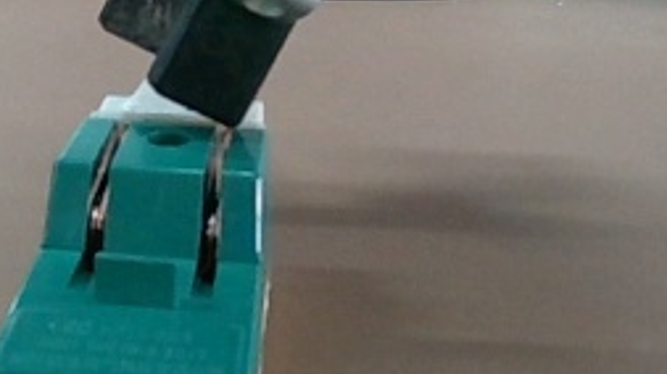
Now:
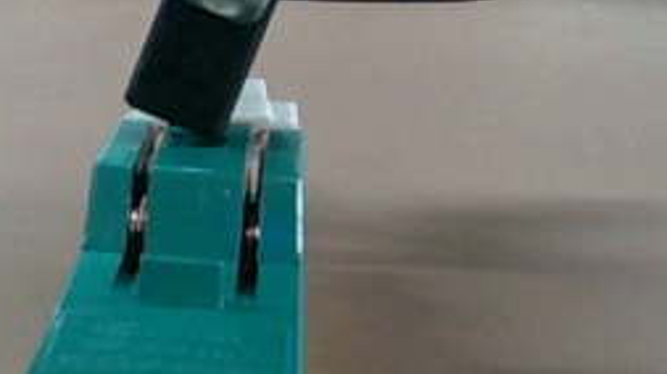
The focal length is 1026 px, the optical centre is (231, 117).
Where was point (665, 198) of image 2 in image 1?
[628, 195]
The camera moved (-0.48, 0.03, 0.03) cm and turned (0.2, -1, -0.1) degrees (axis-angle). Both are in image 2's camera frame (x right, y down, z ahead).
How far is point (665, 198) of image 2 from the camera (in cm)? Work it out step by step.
In image 1: (628, 195)
Lens distortion: small
Corrected for the turn = (628, 195) rotated by (-0.2, 1, 0.1) degrees = (649, 200)
Shift in x = 649 - 665 = -16 px
Pixels from centre = 649 - 231 = 418 px
Depth = (focal length * move right - pixels from centre * move ahead) / shift = (1026 * (-0.48) - 418 * 0.03) / (-16) = (-492.48 - 12.54) / (-16) = -505.02 / (-16) = 31.6 cm
